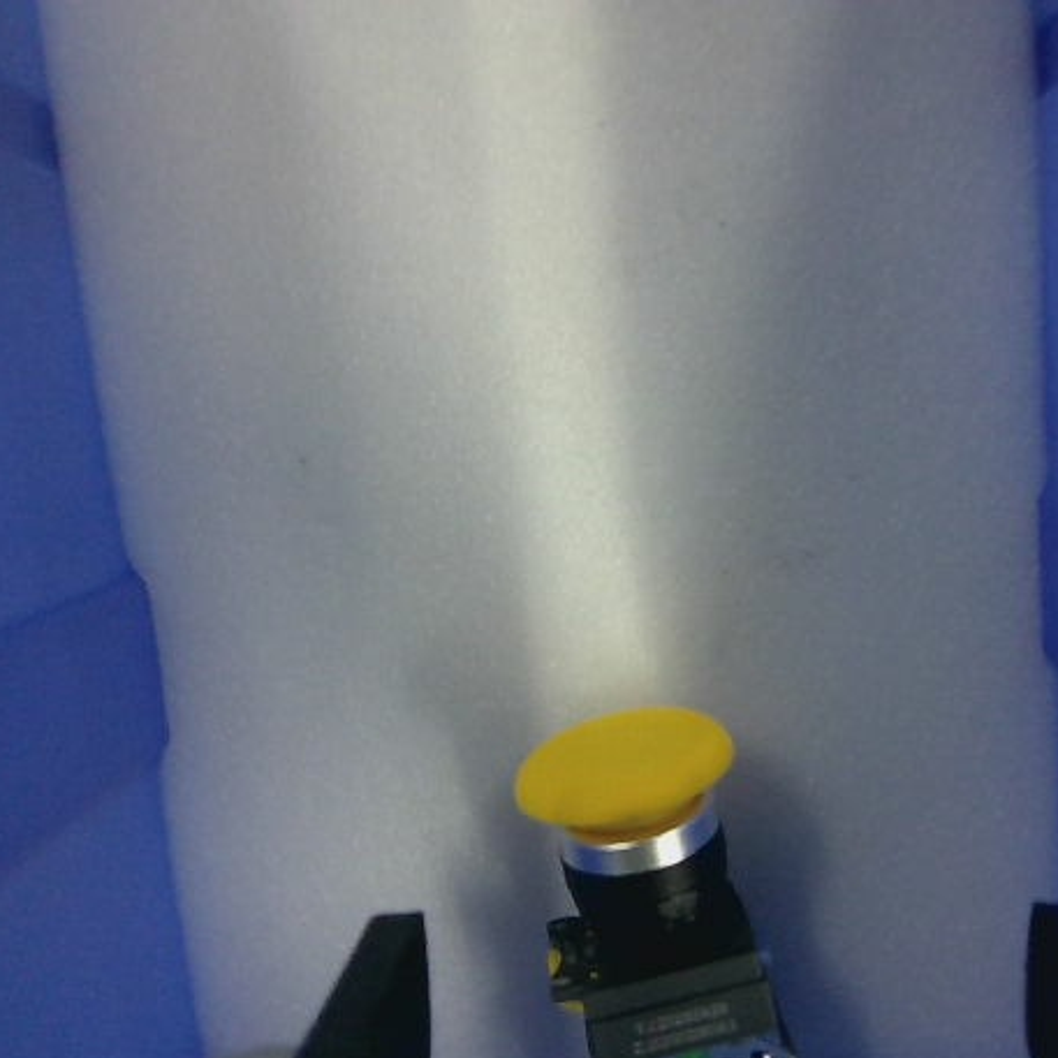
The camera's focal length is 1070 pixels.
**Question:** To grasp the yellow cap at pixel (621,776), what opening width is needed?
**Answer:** 3.9 centimeters

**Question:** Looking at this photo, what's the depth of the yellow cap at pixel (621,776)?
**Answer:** 18.6 centimeters

